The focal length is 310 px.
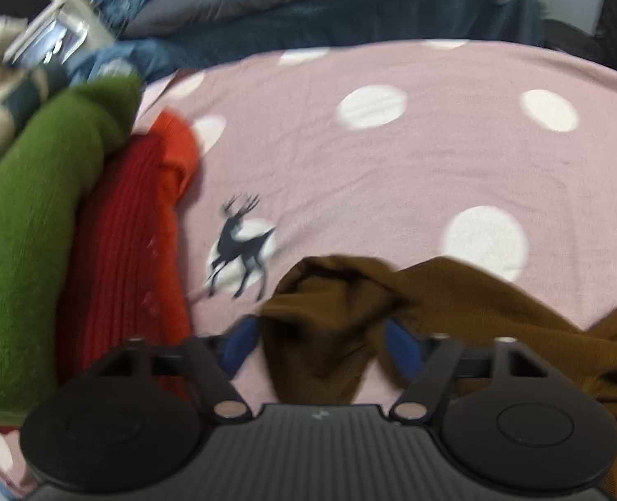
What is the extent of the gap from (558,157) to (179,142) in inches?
15.99

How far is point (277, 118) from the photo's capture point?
1.087ft

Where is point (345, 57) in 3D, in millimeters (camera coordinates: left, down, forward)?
(-48, -260, 352)

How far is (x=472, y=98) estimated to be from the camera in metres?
0.271

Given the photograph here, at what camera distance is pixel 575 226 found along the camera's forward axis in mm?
194

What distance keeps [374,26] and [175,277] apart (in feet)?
2.515

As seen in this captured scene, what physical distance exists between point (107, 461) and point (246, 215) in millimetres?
267

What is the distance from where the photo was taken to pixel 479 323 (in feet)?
0.612

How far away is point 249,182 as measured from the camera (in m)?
0.306

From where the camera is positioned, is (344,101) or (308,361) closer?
(308,361)

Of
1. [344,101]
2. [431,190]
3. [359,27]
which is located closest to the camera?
[431,190]

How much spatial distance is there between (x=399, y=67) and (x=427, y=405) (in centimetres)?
37.7

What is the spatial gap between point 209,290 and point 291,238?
91mm

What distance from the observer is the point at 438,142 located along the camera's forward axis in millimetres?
262

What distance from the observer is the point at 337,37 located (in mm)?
710

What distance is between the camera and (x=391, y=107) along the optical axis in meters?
0.293

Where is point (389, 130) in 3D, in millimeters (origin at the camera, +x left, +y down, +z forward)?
(-80, -119, 281)

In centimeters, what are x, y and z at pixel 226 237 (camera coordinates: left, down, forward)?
(7.9, -1.3, 29.1)

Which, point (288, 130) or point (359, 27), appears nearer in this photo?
point (288, 130)

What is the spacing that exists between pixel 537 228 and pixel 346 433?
0.816 feet

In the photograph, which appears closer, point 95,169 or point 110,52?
point 95,169

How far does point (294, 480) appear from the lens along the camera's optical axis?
0.041 metres

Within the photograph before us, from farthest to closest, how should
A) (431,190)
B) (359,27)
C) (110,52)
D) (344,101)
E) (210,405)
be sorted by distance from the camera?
(359,27) → (110,52) → (344,101) → (431,190) → (210,405)
